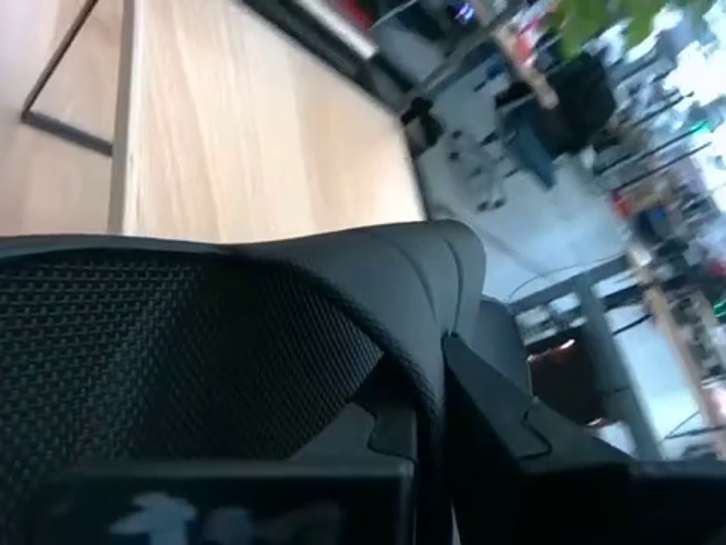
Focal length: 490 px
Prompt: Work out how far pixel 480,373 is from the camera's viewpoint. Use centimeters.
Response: The camera is 8.4 centimeters from pixel 480,373.

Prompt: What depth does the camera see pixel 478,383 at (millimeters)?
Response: It's 79 millimeters away.

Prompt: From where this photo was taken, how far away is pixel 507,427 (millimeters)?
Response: The camera is 64 millimeters from pixel 507,427.

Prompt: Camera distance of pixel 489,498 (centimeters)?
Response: Pixel 489,498 sits about 6.6 centimeters away.

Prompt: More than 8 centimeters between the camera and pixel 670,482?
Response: no

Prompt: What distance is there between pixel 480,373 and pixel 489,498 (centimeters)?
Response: They're about 2.3 centimeters apart.

